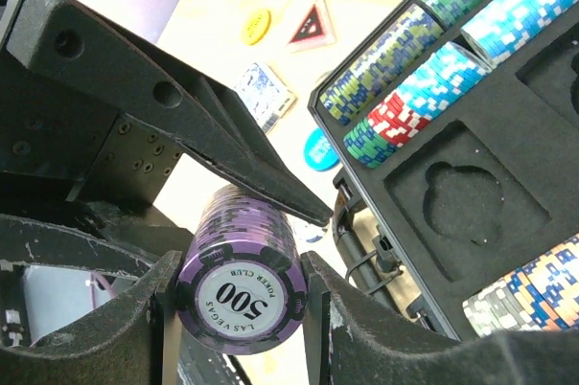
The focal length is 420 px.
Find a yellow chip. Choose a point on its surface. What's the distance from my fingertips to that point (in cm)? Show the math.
Where the fingertips would meet: at (242, 256), depth ≈ 15.0 cm
Yellow chip: at (258, 22), depth ≈ 55.1 cm
Ahead = object depth − fingertip depth = 55.1 − 15.0 = 40.1 cm
Right of the fingertips ≈ 1.6 cm
Down from the fingertips ≈ -27.0 cm
Total distance = √(ahead² + right² + down²) = √(40.1² + 1.6² + (-27.0)²) = 48.4 cm
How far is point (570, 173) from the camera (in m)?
0.228
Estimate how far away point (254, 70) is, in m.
0.510
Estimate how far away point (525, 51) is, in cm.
26.0
